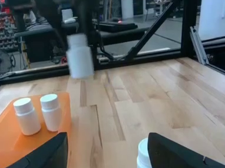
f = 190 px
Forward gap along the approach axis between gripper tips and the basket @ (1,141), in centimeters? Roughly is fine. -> About 20 centimeters along the axis.
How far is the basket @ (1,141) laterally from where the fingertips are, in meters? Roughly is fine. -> Just about 0.17 meters to the left.
